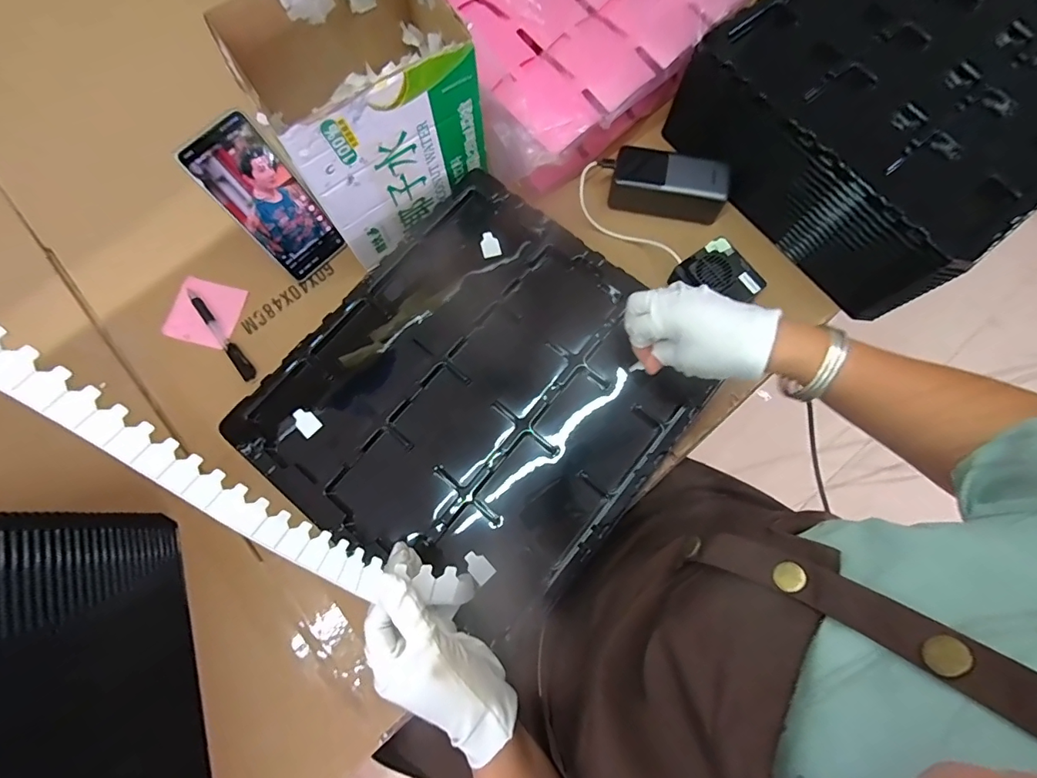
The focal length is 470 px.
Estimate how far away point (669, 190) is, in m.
0.539
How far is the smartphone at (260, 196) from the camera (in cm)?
50.4
